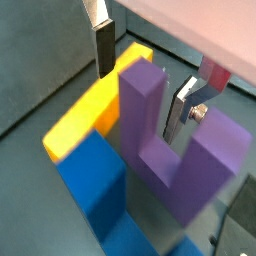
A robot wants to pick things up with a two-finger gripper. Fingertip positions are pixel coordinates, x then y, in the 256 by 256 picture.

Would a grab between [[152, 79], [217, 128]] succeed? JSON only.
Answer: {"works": false, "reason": "slips"}

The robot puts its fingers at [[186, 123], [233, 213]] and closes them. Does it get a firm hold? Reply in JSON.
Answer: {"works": true}

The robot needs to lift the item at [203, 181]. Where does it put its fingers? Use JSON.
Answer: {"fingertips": [[112, 134], [170, 91]]}

